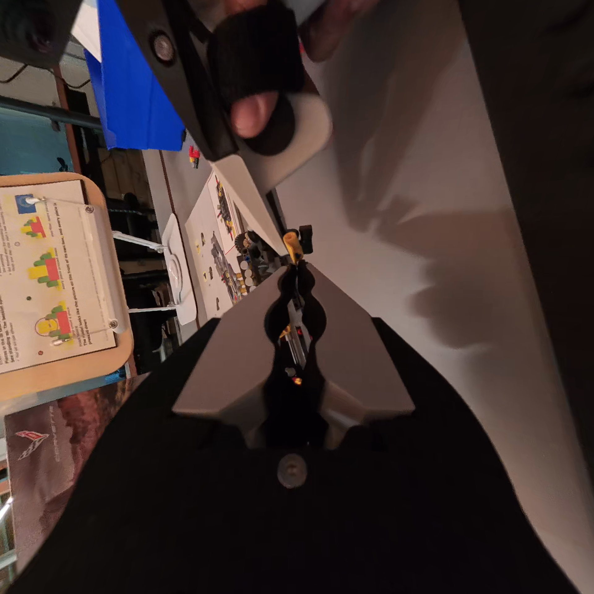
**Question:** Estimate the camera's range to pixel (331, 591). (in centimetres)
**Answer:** roughly 3.7 cm

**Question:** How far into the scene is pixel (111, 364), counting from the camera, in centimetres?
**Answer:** roughly 40.7 cm

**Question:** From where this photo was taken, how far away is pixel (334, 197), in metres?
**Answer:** roughly 0.183 m

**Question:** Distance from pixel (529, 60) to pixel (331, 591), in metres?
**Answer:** roughly 0.151 m

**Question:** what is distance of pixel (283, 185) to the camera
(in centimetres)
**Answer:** roughly 22.5 cm

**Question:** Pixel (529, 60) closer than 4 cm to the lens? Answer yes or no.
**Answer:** no

